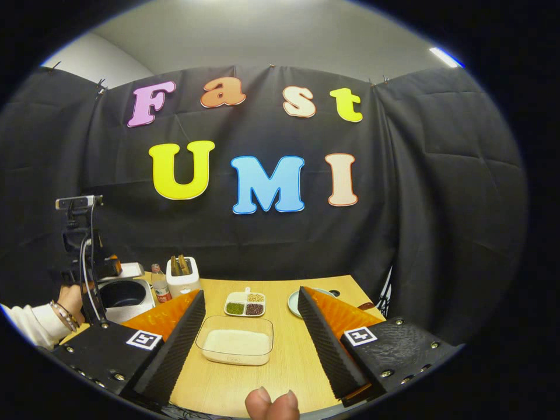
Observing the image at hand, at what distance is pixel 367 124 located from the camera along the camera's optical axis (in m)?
0.949

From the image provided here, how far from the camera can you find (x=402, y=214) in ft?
2.847

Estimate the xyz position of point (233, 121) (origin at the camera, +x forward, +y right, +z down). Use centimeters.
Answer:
(78.6, -20.8, -48.9)

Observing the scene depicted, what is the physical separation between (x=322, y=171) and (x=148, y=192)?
0.890m

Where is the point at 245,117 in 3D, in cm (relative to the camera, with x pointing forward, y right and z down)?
(80.0, -14.8, -51.4)

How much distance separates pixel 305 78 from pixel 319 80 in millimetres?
92

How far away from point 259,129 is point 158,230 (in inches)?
30.23

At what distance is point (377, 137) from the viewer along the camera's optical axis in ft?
3.159

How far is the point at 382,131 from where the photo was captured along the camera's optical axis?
0.946 metres

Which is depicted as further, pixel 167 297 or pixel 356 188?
pixel 356 188

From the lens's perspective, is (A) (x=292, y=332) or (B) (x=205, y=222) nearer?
(A) (x=292, y=332)

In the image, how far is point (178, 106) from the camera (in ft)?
2.254

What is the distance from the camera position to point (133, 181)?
702 mm

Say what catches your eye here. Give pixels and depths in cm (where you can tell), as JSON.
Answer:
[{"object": "white chopstick holder", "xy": [182, 282], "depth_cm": 54.4}, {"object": "small bottle", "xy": [159, 287], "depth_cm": 52.4}, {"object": "rice cooker", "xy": [125, 296]}]

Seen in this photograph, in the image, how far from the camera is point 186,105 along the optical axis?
0.698m

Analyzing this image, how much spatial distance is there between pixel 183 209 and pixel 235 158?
14.63 inches

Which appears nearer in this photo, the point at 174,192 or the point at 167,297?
the point at 167,297

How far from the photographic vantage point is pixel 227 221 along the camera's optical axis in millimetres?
884
